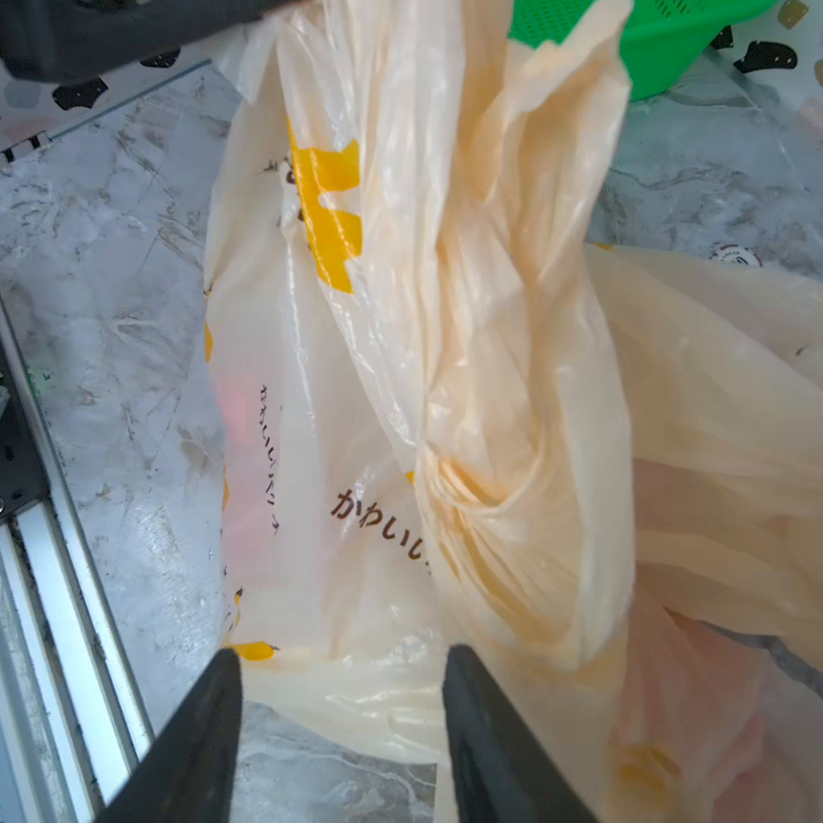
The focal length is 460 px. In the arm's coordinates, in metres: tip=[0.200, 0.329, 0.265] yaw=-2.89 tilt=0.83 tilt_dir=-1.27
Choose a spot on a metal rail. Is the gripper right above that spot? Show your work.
Metal rail: at (18, 360)
Where the gripper would land: (368, 620)
Offset right in the image ≈ -0.306 m
Offset up in the image ≈ 0.195 m
Image right, in the arm's axes = (cos(yaw), sin(yaw)) = (cos(-2.89), sin(-2.89)) = (-0.969, -0.249)
Image up, in the arm's axes = (-sin(yaw), cos(yaw)) = (0.249, -0.969)
Move = offset right × image right + offset up × image up = -0.306 × (-0.969, -0.249) + 0.195 × (0.249, -0.969) = (0.345, -0.113) m
New position = tip + move = (0.200, 0.329) + (0.345, -0.113) = (0.545, 0.216) m
Length of the move = √(0.345² + (-0.113)²) = 0.363 m
Lined up (within 0.02 m)? 0.363 ≥ 0.02, so no
